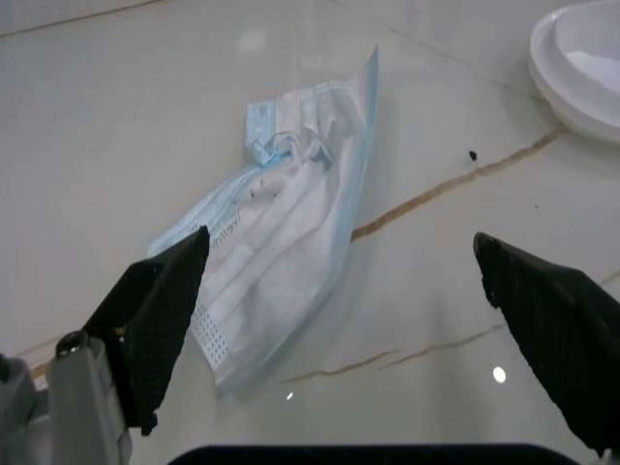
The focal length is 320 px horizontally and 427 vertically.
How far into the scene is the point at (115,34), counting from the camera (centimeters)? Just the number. 28.6
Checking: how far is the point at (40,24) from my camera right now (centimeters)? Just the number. 31.6
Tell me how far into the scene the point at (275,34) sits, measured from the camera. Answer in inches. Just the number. 9.9
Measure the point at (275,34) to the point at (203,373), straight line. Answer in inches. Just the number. 8.1
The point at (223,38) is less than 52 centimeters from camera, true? yes
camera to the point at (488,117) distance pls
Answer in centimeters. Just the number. 17.8
